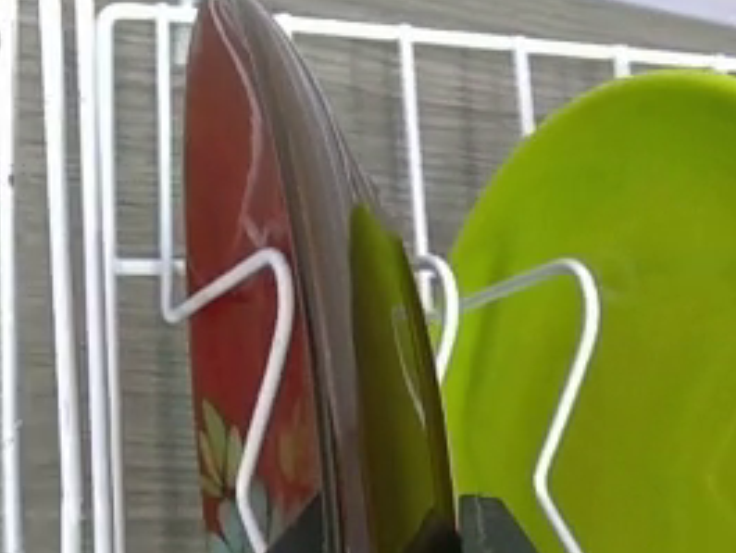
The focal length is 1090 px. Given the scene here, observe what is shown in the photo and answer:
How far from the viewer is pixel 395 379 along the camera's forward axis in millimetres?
127

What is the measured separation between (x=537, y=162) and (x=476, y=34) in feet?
0.288

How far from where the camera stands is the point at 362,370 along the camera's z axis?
12.0 cm

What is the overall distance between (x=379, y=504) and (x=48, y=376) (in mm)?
159

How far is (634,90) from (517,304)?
0.051 m

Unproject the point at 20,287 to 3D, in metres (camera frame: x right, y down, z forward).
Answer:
(-0.080, 0.003, 0.257)

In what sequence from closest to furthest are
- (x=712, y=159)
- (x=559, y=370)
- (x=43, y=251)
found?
(x=712, y=159) → (x=559, y=370) → (x=43, y=251)

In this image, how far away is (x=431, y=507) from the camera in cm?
12.6

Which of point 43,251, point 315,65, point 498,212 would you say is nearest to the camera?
point 498,212

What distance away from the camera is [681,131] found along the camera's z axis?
191 mm

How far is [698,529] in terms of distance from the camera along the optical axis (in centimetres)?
17.8

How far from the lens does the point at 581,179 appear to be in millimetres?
213

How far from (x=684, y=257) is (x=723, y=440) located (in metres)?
0.033

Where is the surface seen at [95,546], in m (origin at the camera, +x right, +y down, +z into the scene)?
(-0.062, 0.062, 0.247)

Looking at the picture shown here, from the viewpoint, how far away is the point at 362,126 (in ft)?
0.951

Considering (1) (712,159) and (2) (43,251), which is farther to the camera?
(2) (43,251)

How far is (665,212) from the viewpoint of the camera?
193 mm

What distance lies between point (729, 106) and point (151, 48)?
0.504 ft

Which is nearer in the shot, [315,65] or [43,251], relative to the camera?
[43,251]

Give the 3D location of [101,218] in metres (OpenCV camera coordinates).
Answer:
(-0.063, -0.013, 0.266)

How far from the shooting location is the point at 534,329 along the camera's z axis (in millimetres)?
222

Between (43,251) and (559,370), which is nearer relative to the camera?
(559,370)
